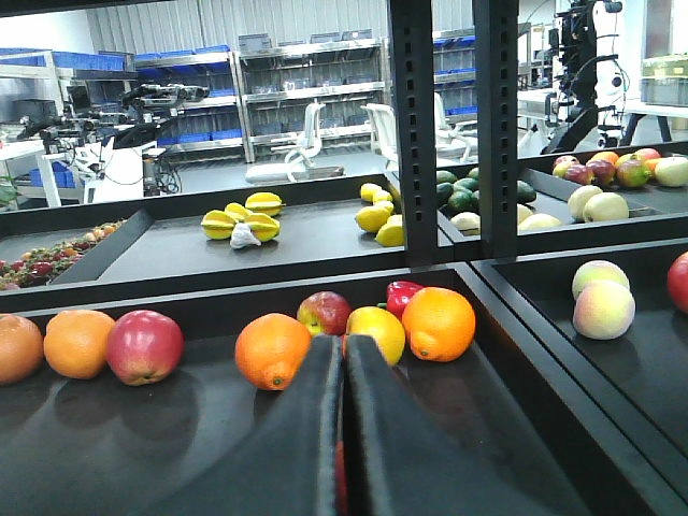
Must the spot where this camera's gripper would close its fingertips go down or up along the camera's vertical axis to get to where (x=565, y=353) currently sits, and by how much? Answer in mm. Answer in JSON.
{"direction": "down", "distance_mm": 86}

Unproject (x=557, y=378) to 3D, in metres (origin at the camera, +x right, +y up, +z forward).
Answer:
(0.196, -0.131, 0.507)

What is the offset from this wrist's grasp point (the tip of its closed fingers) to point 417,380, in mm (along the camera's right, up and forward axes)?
(84, -143, 539)

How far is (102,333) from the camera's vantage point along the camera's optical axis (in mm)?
724

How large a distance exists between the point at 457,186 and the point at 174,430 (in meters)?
0.971

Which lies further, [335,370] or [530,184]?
[530,184]

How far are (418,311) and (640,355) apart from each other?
0.270 m

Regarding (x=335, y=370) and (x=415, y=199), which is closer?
(x=335, y=370)

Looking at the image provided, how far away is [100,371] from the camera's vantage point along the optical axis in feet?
2.480

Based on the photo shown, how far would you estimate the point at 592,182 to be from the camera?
145.4 centimetres

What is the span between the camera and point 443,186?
4.426ft

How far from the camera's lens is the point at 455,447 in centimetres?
7.5

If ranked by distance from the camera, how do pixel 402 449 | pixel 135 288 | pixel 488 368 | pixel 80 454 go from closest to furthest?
pixel 402 449, pixel 80 454, pixel 488 368, pixel 135 288

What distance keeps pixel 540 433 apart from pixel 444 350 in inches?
6.20

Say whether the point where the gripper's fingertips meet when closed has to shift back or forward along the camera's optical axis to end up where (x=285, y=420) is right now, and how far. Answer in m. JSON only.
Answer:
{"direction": "back", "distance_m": 0.040}

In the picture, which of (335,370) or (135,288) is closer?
(335,370)

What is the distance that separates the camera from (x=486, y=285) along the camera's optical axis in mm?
765

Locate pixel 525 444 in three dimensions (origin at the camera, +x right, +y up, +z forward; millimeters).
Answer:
(172, -201, 529)

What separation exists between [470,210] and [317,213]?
1.376ft

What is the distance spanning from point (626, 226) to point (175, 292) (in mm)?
784

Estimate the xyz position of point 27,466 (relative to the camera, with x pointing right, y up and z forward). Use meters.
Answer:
(-0.343, -0.241, 0.570)

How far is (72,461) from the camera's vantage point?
57.1 centimetres

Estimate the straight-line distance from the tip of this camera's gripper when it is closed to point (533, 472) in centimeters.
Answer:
44.7

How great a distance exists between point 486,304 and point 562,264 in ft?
0.729

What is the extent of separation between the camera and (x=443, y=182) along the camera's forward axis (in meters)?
1.516

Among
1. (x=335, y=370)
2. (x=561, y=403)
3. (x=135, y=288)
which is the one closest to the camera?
(x=335, y=370)

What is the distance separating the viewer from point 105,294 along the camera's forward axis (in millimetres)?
900
